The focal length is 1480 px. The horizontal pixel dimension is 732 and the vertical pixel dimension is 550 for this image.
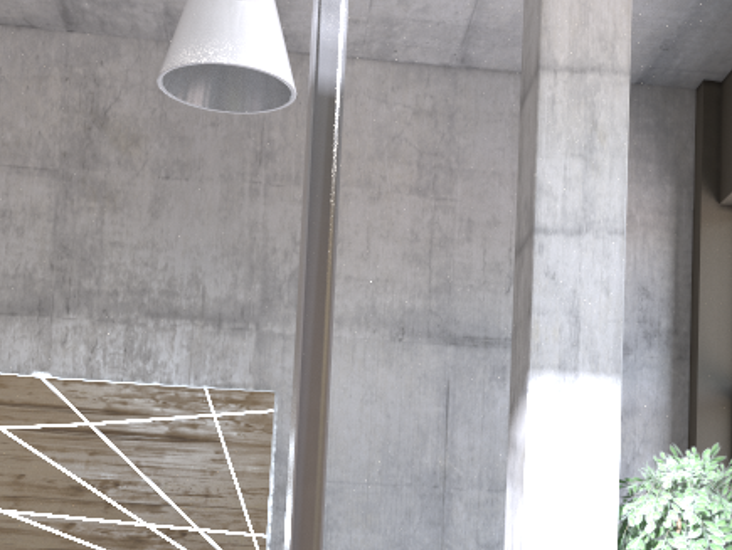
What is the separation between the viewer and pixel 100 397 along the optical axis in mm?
9438

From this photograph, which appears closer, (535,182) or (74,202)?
(535,182)

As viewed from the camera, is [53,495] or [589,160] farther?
[53,495]

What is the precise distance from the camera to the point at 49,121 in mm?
9883

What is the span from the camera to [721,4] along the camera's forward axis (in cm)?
895

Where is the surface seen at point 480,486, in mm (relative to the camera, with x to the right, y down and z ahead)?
(740, 1374, 9490)

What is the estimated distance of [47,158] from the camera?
32.2 ft

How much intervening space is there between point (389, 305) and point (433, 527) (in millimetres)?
1485

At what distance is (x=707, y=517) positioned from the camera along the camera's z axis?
602 cm

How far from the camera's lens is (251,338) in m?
9.63

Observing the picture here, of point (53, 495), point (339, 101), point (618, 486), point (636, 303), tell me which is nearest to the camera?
point (339, 101)

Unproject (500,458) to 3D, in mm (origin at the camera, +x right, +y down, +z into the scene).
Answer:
(877, 1194, 9550)

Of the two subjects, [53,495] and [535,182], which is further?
[53,495]

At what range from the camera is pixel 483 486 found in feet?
31.2

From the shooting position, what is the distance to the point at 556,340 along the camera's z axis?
6.25 m

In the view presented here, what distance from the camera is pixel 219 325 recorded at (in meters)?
9.64

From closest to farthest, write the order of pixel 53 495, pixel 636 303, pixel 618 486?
pixel 618 486
pixel 53 495
pixel 636 303

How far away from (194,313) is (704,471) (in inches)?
168

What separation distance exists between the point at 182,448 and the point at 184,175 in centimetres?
179

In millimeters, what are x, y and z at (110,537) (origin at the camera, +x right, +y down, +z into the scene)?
(-1593, 1637, 9213)

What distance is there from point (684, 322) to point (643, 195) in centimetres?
90

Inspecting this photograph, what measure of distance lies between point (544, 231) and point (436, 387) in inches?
134

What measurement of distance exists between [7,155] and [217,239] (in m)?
1.43
